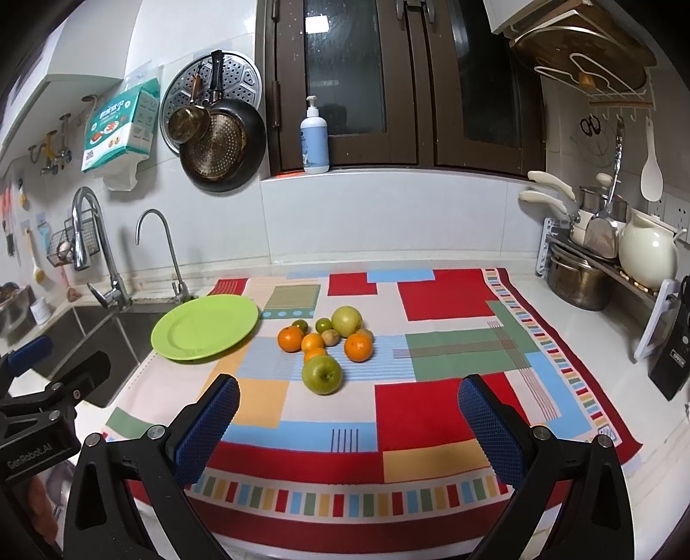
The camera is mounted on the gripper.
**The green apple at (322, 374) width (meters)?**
0.050 m

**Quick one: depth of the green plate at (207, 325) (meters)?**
0.458 m

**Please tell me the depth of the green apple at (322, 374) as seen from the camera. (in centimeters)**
30.5 cm

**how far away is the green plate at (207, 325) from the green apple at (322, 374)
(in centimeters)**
28.8 cm

